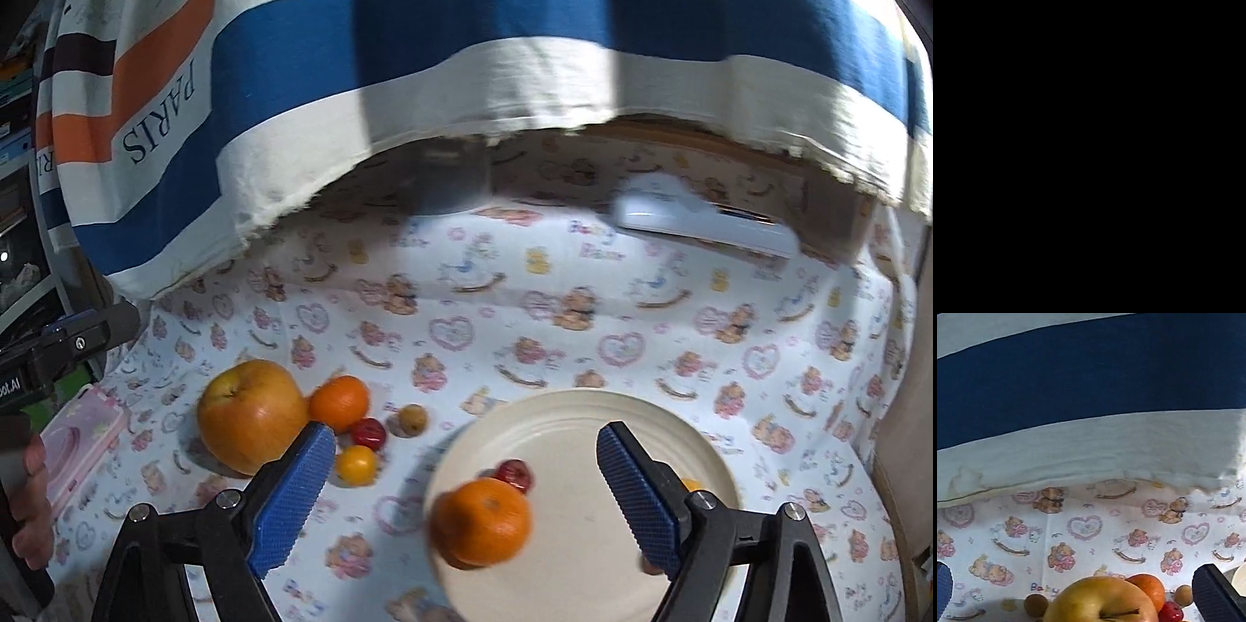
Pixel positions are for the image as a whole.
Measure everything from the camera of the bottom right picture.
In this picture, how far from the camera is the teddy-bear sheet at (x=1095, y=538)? It's about 29.8 centimeters away.
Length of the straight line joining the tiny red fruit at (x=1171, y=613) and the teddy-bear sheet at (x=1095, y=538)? They're about 11.2 centimeters apart.
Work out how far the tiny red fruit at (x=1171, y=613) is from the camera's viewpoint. Depth: 24.4 centimeters.
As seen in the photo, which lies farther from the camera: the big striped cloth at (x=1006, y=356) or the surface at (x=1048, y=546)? I think the surface at (x=1048, y=546).
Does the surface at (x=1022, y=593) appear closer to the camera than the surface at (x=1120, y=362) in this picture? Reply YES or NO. NO
